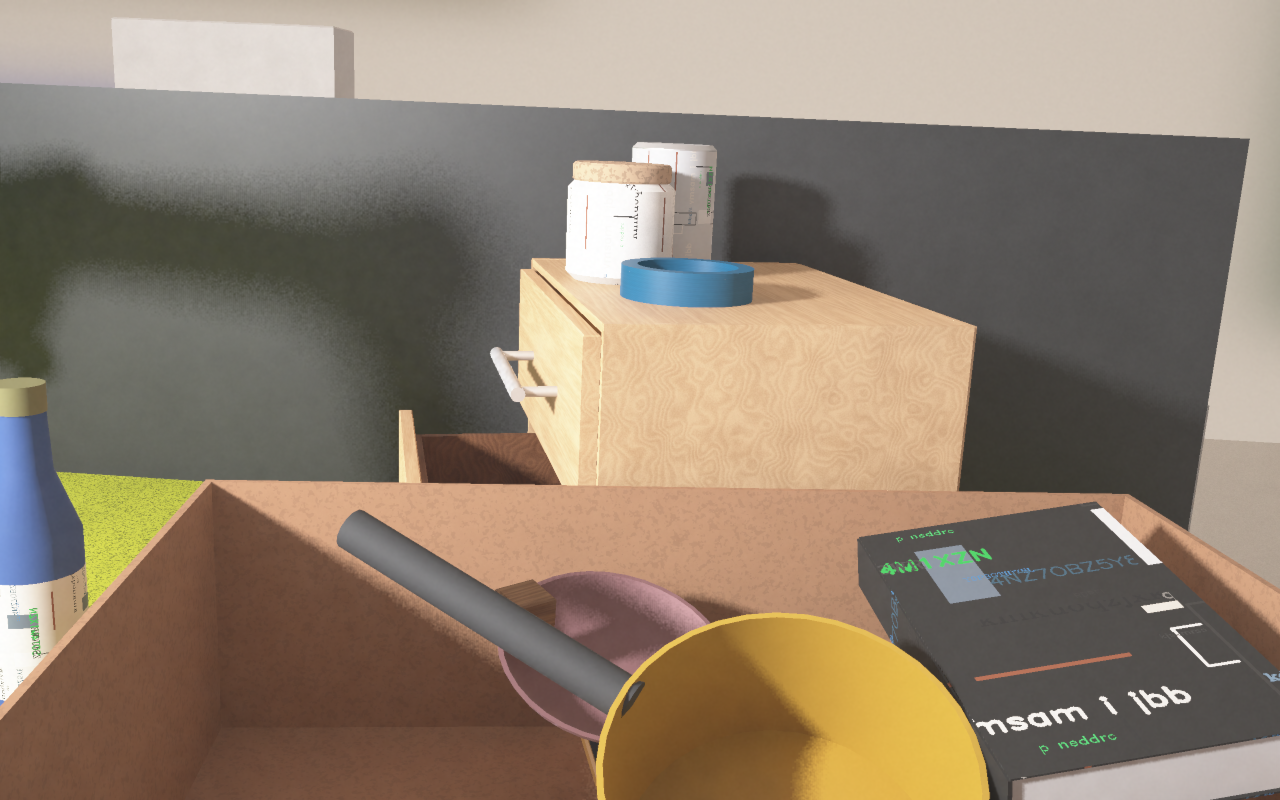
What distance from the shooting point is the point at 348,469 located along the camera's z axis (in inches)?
49.49

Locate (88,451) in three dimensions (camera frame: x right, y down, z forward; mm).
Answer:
(-598, 56, 1274)

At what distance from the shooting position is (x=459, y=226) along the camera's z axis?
1.190 metres

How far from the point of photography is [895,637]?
63.3 cm

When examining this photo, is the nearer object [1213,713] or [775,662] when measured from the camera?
[1213,713]

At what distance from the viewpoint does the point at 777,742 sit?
628 millimetres

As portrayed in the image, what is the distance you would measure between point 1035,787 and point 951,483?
0.353 metres

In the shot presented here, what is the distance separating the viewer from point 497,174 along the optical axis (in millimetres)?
1175

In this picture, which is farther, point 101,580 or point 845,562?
point 101,580

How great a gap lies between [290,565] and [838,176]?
0.667m

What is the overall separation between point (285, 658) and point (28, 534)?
0.560ft

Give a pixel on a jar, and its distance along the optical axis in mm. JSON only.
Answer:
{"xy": [617, 217], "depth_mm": 918}

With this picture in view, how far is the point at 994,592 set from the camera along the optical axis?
619mm

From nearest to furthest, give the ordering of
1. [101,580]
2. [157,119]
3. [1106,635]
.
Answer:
[1106,635] → [101,580] → [157,119]

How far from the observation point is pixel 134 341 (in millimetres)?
1242

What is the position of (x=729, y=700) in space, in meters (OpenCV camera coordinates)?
(0.047, 0.157, 0.613)

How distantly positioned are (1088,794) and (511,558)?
1.244 ft

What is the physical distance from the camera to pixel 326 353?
4.035ft
